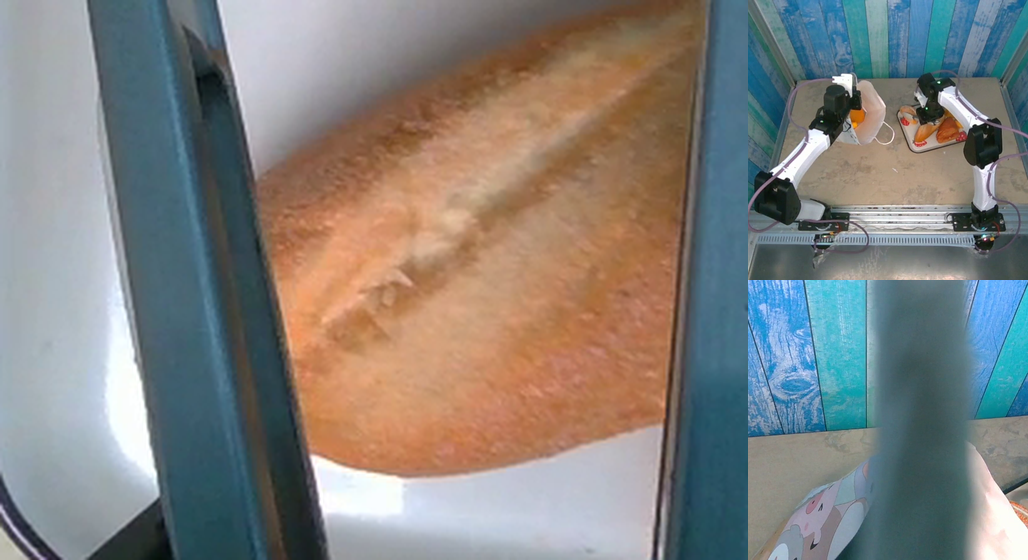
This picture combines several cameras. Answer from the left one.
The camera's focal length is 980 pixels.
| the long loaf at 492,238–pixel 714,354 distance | 7 cm |
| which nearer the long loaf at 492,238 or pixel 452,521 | The long loaf at 492,238 |
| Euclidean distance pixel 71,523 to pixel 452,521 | 8 cm |
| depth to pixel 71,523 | 22 cm |
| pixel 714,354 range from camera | 7 cm |
